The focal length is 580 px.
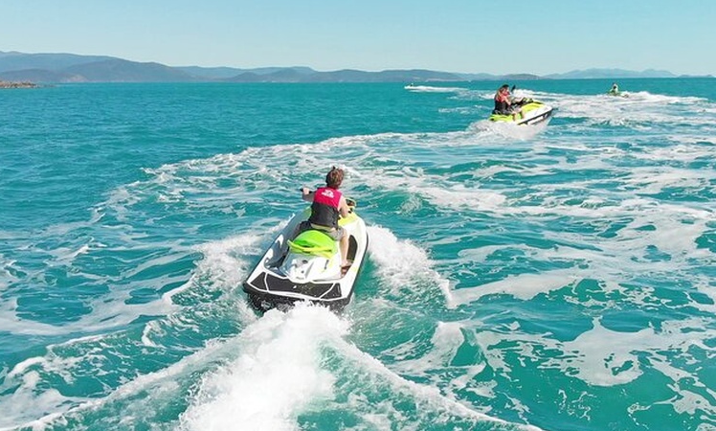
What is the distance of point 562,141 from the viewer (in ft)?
101

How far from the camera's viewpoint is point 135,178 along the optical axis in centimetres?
2282

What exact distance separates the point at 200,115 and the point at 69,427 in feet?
172

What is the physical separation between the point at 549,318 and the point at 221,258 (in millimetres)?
6923

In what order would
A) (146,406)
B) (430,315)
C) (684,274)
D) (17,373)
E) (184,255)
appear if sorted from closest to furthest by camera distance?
1. (146,406)
2. (17,373)
3. (430,315)
4. (684,274)
5. (184,255)

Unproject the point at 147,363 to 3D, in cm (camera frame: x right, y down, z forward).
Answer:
(-293, 207, 820)

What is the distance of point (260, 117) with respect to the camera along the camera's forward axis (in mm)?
54116

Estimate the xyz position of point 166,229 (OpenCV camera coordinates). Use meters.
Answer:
(-5.12, 0.37, 15.68)

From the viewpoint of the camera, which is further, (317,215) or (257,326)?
(317,215)

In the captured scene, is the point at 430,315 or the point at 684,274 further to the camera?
the point at 684,274

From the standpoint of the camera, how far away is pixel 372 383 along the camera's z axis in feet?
23.3

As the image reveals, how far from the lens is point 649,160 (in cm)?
2421

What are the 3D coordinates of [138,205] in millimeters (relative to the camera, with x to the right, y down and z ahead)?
(-6866, -313, 18406)

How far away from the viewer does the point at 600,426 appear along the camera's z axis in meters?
6.54

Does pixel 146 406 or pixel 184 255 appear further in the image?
pixel 184 255

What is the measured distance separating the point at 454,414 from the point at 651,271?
689 cm

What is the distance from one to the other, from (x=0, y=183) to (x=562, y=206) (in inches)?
769

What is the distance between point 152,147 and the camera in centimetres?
3155

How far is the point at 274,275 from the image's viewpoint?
30.6ft

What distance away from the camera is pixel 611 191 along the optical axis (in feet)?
61.0

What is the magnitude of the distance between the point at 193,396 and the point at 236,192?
1382 centimetres

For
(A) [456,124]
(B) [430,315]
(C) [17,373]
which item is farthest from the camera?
(A) [456,124]

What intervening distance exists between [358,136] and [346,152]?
739 cm
